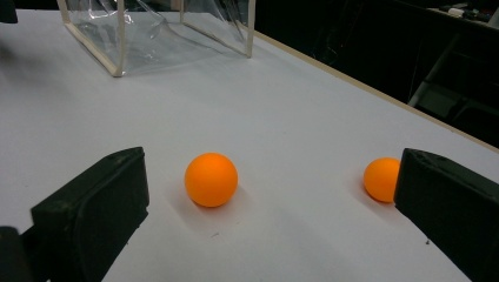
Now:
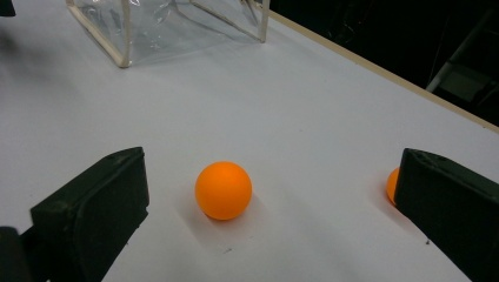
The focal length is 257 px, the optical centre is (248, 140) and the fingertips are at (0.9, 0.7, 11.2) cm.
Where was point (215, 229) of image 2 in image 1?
[203, 215]
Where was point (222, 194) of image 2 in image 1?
[210, 180]
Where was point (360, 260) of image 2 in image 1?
[342, 245]
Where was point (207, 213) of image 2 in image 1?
[196, 200]
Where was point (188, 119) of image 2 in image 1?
[179, 121]
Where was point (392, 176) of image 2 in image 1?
[369, 172]
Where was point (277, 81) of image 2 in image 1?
[262, 91]
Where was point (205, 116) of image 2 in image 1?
[194, 120]
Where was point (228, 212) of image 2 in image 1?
[216, 199]
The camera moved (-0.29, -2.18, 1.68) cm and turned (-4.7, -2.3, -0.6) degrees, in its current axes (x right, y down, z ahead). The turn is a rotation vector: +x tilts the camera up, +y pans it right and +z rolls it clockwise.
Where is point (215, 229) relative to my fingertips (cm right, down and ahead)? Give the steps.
In image 1: (203, 215)
Lens distortion: small
Corrected for the turn = (203, 215) rotated by (4.7, 2.3, 0.6) degrees = (214, 192)
Shift in y = 192 - 229 = -37 px
Pixels from centre = 192 - 140 = 52 px
Depth = (focal length * move down - pixels from centre * move ahead) / shift = (257 * (-2.18) - 52 * 1.68) / (-37) = (-560.26 - 87.36) / (-37) = -647.62 / (-37) = 17.5 cm
Right of the camera = (x - centre x) * depth / focal length = (215 - 248) * 17.5 / 257 = -2.2 cm
Down from the camera = (y - centre y) * depth / focal length = (229 - 140) * 17.5 / 257 = 6.1 cm
From the fingertips = (right, down, depth) - fingertips = (-2.2, 6.1, 17.5) - (0.9, 0.7, 11.2) = (-3.1, 5.4, 6.3) cm
Would the fingertips close on that exact spot? no
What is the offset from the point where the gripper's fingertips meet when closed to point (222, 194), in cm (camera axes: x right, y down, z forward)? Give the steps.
In image 1: (210, 180)
Lens distortion: small
Corrected for the turn = (210, 180) rotated by (4.7, 2.3, 0.6) degrees = (220, 158)
Shift in y = 158 - 194 = -36 px
Pixels from centre = 158 - 140 = 18 px
Depth = (focal length * move down - pixels from centre * move ahead) / shift = (257 * (-2.18) - 18 * 1.68) / (-36) = (-560.26 - 30.24) / (-36) = -590.5 / (-36) = 16.4 cm
Right of the camera = (x - centre x) * depth / focal length = (222 - 248) * 16.4 / 257 = -1.7 cm
Down from the camera = (y - centre y) * depth / focal length = (194 - 140) * 16.4 / 257 = 3.4 cm
From the fingertips = (right, down, depth) - fingertips = (-1.7, 3.4, 16.4) - (0.9, 0.7, 11.2) = (-2.6, 2.7, 5.2) cm
Would the fingertips close on that exact spot? no
